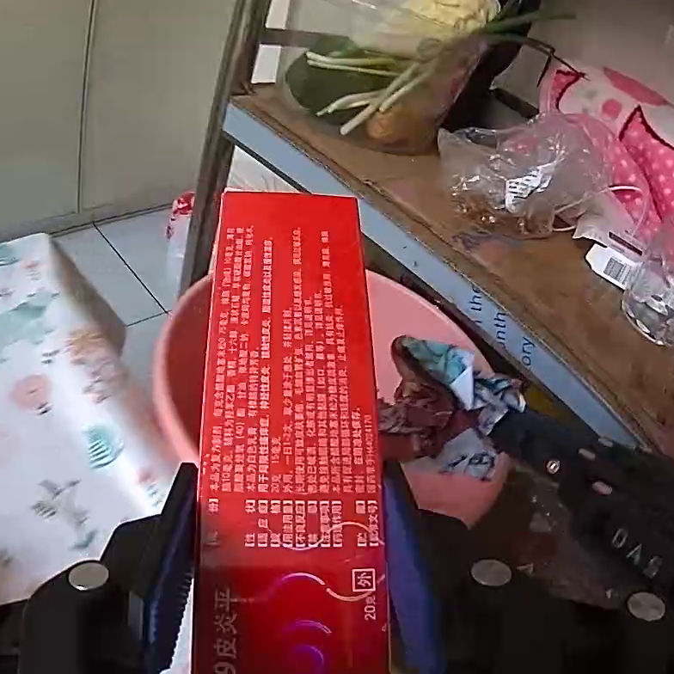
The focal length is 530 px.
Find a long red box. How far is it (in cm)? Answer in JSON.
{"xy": [288, 638], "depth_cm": 9.3}
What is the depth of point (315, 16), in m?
0.440
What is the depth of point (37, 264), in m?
0.310
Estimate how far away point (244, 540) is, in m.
0.103
